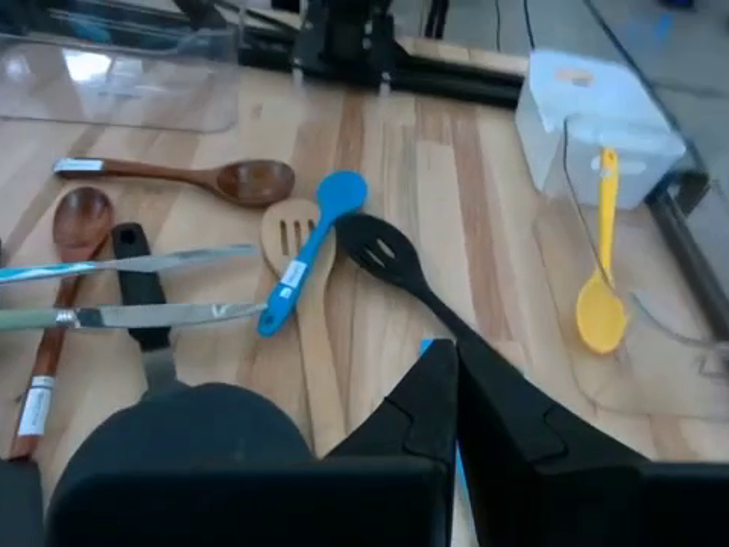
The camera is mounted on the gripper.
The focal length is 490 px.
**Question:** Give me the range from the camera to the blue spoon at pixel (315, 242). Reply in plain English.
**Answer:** The depth of the blue spoon at pixel (315, 242) is 41.4 centimetres.

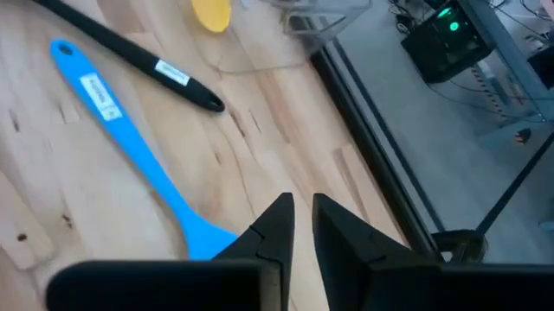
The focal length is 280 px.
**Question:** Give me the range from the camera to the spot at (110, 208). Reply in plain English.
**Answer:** The depth of the spot at (110, 208) is 20.0 centimetres.

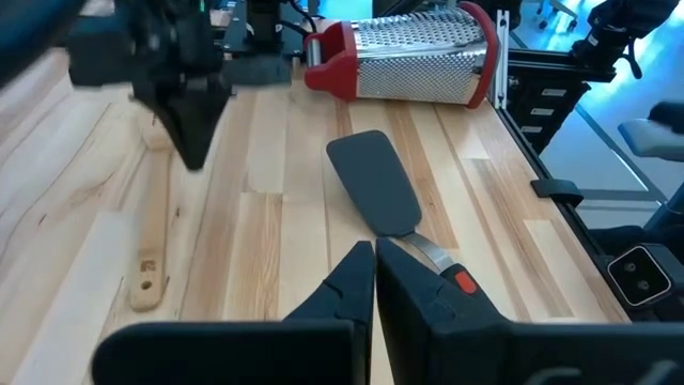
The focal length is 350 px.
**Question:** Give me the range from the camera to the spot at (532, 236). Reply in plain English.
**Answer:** The depth of the spot at (532, 236) is 36.9 centimetres.

